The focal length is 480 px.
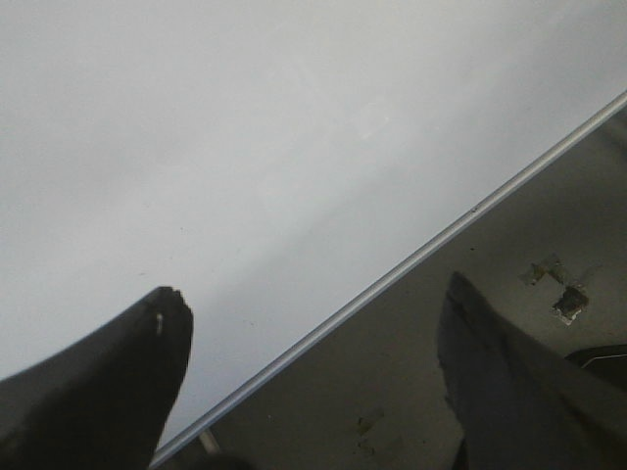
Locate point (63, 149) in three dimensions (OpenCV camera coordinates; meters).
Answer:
(-0.159, -0.040, 0.306)

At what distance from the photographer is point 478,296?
0.102 metres

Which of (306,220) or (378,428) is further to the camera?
(378,428)

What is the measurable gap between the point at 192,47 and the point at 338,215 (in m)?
0.190

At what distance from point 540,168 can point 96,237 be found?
16.88 inches

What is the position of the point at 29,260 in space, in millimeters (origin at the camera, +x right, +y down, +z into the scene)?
(-195, 33, 332)

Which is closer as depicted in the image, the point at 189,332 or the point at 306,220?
the point at 189,332

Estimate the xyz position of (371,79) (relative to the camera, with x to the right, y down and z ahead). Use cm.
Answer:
(4.5, -10.5, 37.7)

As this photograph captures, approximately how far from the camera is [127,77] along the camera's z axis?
0.989 feet

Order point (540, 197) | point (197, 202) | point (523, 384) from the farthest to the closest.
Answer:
point (540, 197)
point (197, 202)
point (523, 384)

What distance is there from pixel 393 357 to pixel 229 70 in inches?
37.28

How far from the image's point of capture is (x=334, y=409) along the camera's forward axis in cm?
112.1

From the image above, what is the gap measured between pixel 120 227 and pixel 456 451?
96.2 centimetres

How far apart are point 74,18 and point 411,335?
3.346 feet

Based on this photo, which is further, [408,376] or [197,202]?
[408,376]

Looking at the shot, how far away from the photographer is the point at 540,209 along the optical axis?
1.169 m

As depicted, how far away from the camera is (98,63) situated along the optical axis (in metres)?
0.291

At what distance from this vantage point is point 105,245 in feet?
1.147

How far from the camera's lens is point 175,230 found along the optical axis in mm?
368

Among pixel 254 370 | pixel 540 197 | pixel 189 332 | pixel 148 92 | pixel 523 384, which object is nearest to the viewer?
pixel 523 384

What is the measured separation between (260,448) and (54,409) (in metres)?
1.178

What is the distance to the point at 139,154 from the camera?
32.8cm

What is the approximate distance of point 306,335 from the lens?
48.6 centimetres
